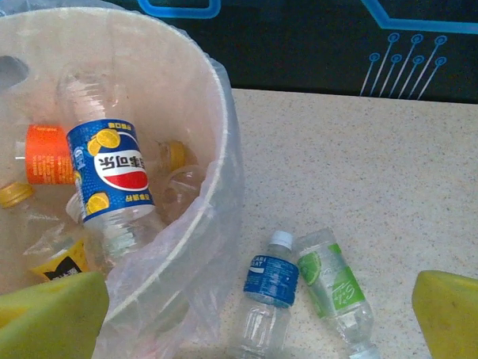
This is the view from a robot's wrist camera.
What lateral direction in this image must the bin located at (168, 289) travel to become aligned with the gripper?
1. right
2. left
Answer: 1.
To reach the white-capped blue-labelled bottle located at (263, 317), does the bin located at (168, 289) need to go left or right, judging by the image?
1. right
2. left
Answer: 1.
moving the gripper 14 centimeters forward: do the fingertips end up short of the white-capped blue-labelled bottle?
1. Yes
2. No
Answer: 1.
